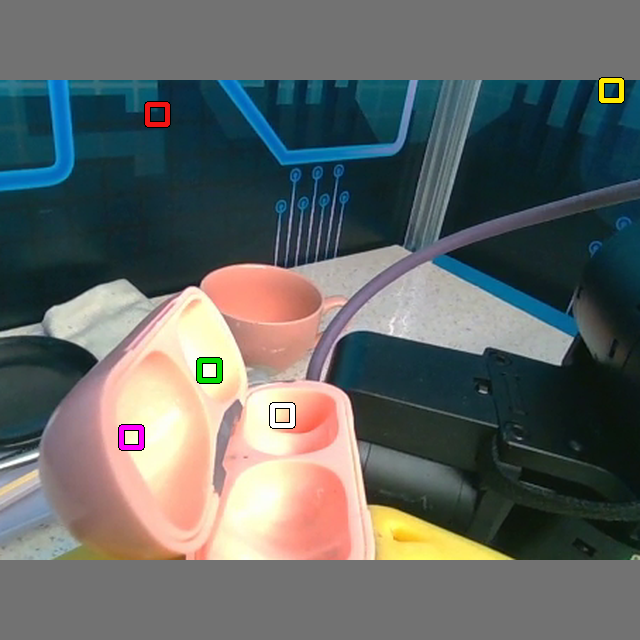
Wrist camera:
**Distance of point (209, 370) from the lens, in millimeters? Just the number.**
90

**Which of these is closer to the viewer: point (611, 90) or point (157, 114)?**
point (157, 114)

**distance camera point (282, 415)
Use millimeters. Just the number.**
98

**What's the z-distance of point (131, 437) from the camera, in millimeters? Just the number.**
63

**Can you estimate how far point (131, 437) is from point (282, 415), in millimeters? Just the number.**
39

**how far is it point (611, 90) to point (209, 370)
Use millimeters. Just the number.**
735

